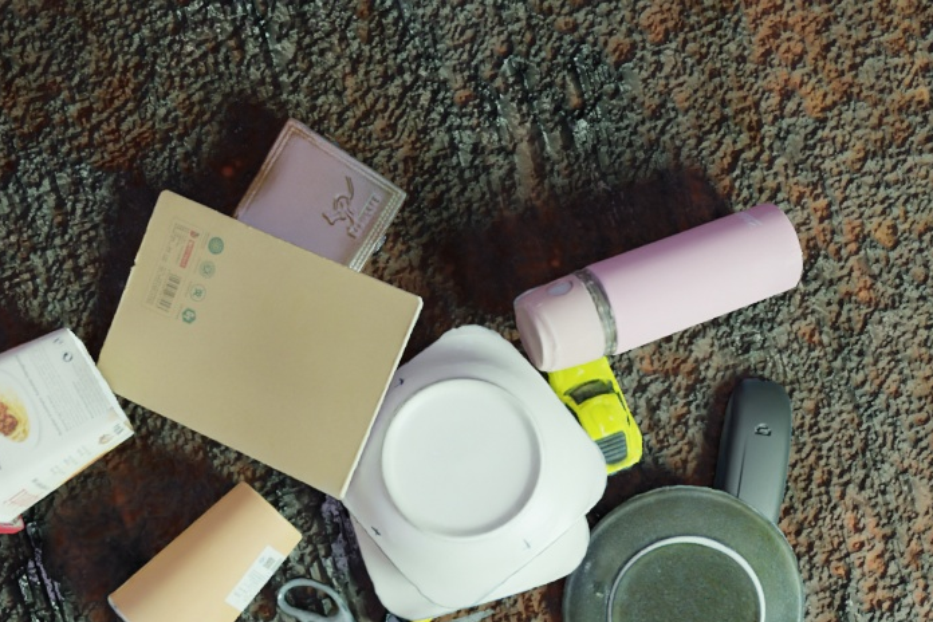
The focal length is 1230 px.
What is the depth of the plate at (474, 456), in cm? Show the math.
Opposite edges: (463, 325), (463, 610)
Physical span across the view ≈ 19.5 cm
Span in the image = 610 - 325 = 285 px
Distance = focal length · physical span / span in the image = 1230 · 19.5 / 285 = 84.2 cm
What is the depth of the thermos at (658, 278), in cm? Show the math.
Opposite edges: (522, 340), (799, 240)
Physical span across the view ≈ 21.0 cm
Span in the image = √((799 - 522)² + (340 - 240)²) = 294 px
Distance = focal length · physical span / span in the image = 1230 · 21.0 / 294 = 87.9 cm
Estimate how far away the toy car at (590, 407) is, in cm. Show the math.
Opposite edges: (576, 365), (622, 469)
Physical span across the view ≈ 8.2 cm
Span in the image = √((622 - 576)² + (469 - 365)²) = 114 px
Distance = focal length · physical span / span in the image = 1230 · 8.2 / 114 = 88.5 cm
